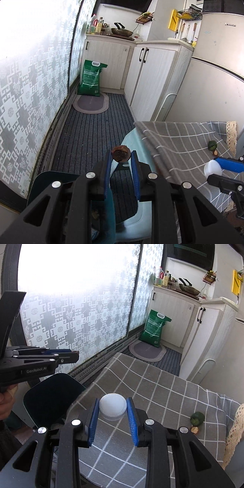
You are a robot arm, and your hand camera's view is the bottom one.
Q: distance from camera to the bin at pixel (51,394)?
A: 0.421 meters.
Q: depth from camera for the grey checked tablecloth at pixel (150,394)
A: 0.207 meters.
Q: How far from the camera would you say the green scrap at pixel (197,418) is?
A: 0.155 meters.
